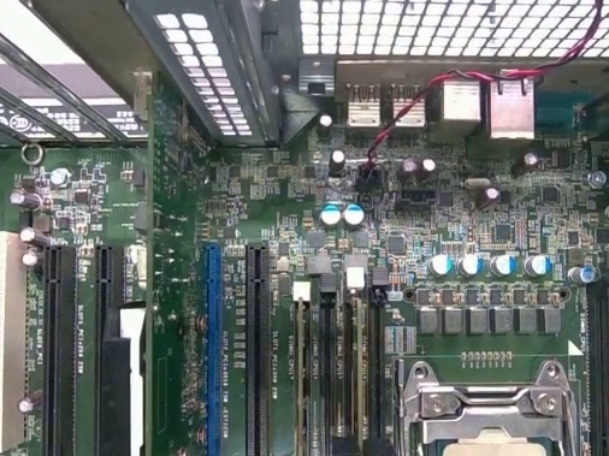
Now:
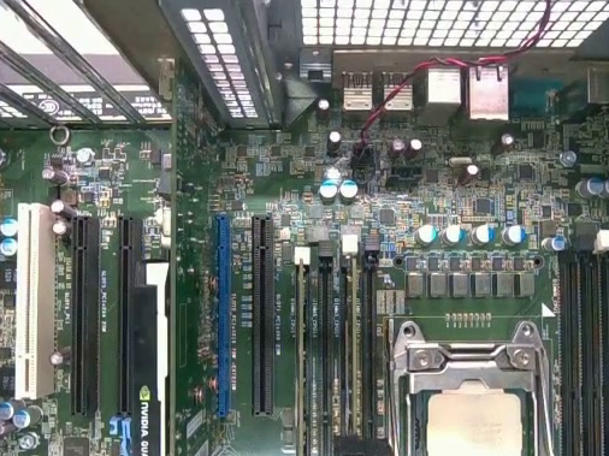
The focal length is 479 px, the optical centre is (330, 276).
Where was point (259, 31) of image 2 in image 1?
[250, 40]
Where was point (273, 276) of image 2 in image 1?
[270, 311]
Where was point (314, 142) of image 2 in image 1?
[315, 162]
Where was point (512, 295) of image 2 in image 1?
[535, 332]
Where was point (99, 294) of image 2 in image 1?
[75, 331]
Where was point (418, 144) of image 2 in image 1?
[431, 165]
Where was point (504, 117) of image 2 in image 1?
[530, 135]
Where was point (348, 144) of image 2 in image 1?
[353, 164]
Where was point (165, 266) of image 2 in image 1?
[141, 312]
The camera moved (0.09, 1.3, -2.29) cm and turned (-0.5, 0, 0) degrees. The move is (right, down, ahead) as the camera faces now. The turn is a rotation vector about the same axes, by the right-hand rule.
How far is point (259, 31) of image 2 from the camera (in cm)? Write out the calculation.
Match in image 1: (250, 40)
Lens distortion: small
Without the rotation = (250, 40) rotated by (0.5, 0, 0) degrees = (250, 35)
Parallax in x = 250 - 259 = -9 px, too small to triangulate
Depth ~ 14.6 cm
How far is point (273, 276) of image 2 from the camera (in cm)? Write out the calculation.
Match in image 1: (270, 311)
Lens distortion: small
Without the rotation = (270, 311) rotated by (0.5, 0, 0) degrees = (270, 307)
Parallax in y = 307 - 276 = 31 px
Pixels from centre = 307 - 276 = 31 px
Depth = (focal length * move down - pixels from centre * move ahead) / parallax = (479 * 1.3 - 31 * (-2.29)) / 31 = (622.7 - (-70.99)) / 31 = 693.69 / 31 = 22.4 cm
